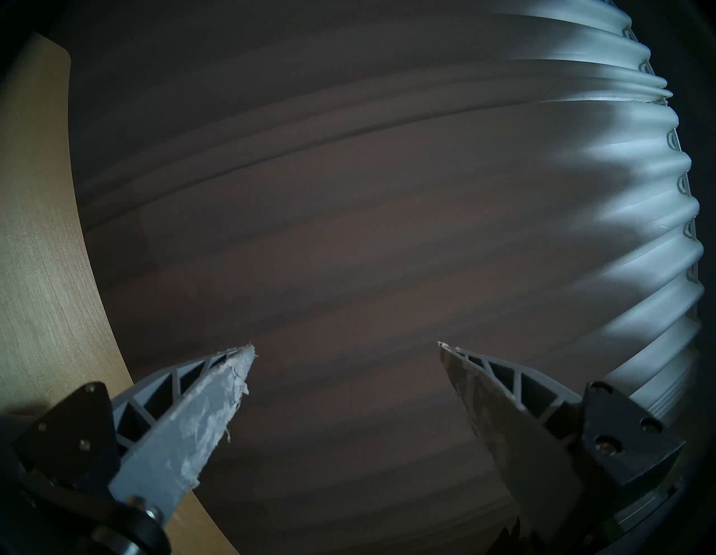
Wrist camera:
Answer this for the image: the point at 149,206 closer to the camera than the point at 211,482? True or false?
true
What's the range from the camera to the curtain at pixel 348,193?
75.3 cm from the camera.
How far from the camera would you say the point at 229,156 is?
Its depth is about 71.4 cm.
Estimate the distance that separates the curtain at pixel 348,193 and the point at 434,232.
About 27.3 cm apart.
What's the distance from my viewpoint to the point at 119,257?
72.7 cm or so.
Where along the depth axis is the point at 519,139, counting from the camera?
77.2 cm.
